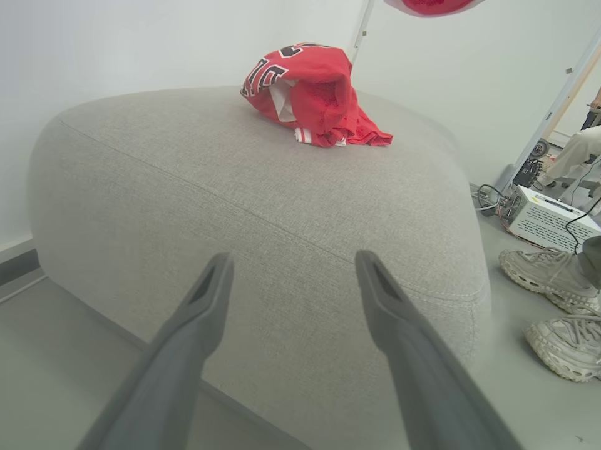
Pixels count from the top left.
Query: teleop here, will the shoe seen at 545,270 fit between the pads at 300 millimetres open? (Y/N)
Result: Y
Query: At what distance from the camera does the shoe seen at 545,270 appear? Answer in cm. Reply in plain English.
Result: Looking through the camera, the shoe seen at 545,270 is about 90.4 centimetres away.
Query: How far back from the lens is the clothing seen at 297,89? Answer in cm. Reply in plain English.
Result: The distance from the camera to the clothing seen at 297,89 is 34.1 centimetres.
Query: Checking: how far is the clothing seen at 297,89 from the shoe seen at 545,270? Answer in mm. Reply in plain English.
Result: The 3D distance between the clothing seen at 297,89 and the shoe seen at 545,270 comes to 971 millimetres.
